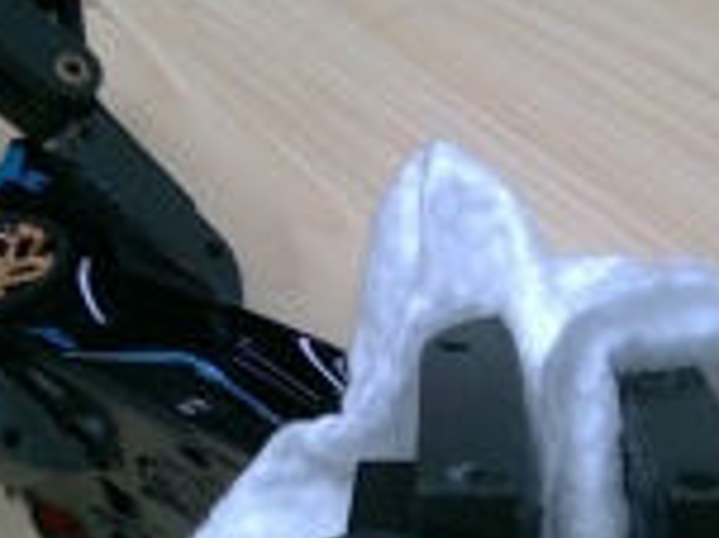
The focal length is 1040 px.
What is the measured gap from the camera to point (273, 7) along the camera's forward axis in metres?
0.334

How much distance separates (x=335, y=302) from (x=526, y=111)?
0.291 ft

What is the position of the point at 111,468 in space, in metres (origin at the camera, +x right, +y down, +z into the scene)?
(-0.037, 0.031, 0.159)

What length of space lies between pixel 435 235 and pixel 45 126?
0.254ft

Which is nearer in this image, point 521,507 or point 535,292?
point 521,507

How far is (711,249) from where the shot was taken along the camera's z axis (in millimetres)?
242

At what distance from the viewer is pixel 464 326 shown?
10.3 centimetres

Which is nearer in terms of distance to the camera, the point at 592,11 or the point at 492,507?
the point at 492,507

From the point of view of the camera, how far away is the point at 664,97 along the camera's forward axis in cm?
28.9

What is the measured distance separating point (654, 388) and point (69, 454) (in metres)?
0.095

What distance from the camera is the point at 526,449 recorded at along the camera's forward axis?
8.0 cm

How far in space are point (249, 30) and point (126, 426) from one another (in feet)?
0.659

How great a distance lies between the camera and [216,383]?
14.7 centimetres

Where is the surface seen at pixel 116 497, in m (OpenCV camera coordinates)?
(-0.038, 0.036, 0.164)

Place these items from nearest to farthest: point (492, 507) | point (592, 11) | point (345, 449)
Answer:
point (492, 507) < point (345, 449) < point (592, 11)

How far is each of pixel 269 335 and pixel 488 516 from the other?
85mm

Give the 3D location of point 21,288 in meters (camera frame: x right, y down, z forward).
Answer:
(-0.049, 0.003, 0.157)

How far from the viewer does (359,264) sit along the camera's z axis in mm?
245

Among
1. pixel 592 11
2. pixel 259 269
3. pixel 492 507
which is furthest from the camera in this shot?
pixel 592 11

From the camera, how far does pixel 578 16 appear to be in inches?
12.66

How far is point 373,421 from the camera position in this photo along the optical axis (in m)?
0.105
